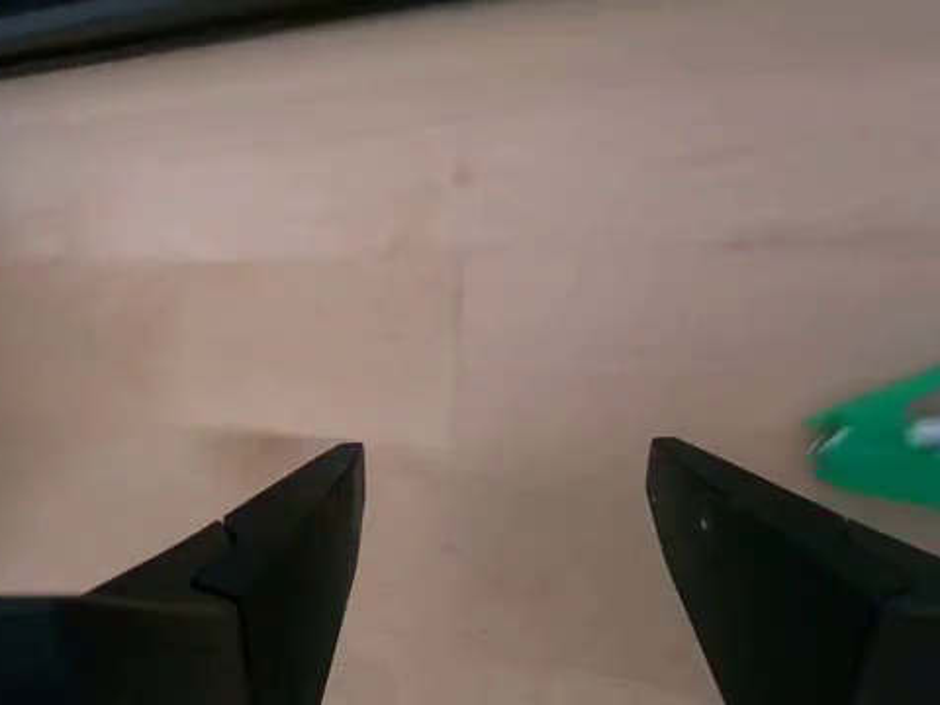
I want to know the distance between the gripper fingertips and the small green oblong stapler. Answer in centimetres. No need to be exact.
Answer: 7 centimetres.
